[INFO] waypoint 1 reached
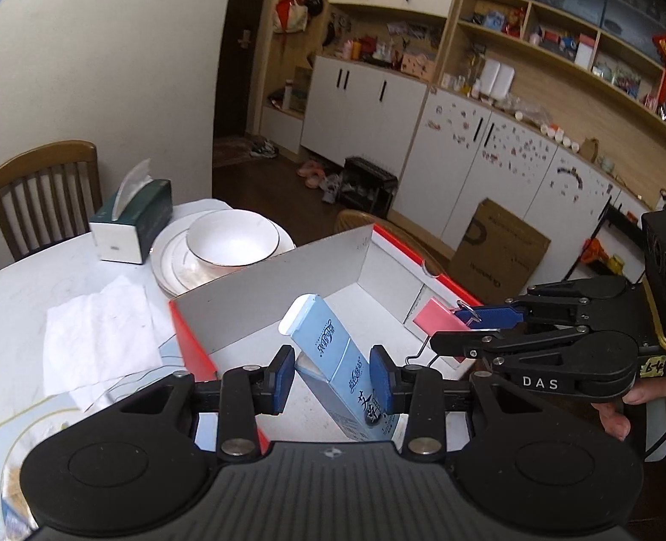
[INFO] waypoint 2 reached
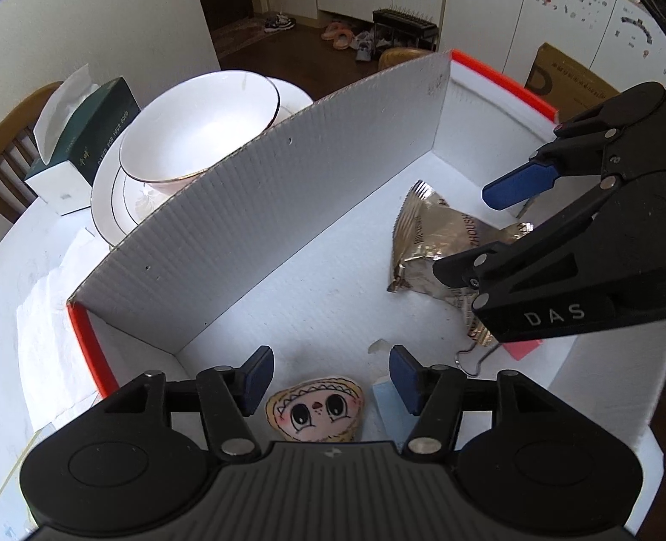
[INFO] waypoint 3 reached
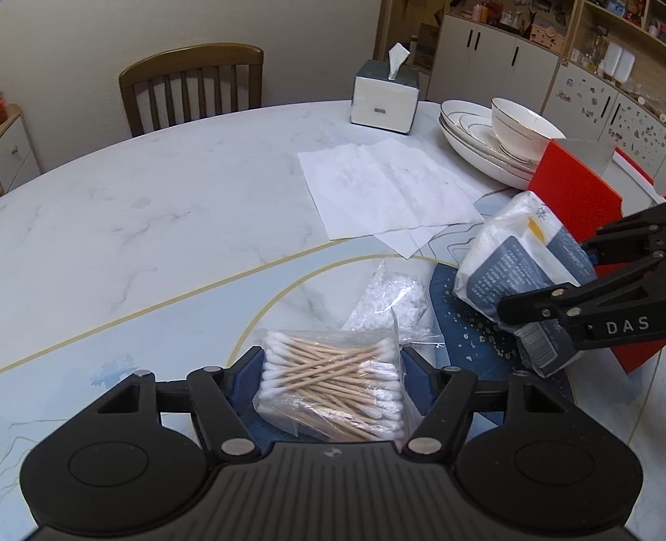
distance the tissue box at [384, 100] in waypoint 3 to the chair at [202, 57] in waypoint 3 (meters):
0.71
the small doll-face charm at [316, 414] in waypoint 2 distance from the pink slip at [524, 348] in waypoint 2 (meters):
0.14
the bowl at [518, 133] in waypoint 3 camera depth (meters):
0.30
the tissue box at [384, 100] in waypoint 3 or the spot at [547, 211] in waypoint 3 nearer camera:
spot at [547, 211] in waypoint 3
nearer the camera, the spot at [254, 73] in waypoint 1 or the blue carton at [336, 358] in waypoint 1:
blue carton at [336, 358] in waypoint 1
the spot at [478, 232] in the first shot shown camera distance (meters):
1.56
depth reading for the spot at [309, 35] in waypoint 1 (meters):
2.16
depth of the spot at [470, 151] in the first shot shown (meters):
1.58
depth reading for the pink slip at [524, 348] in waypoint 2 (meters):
0.18
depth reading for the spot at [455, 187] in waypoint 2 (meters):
0.25
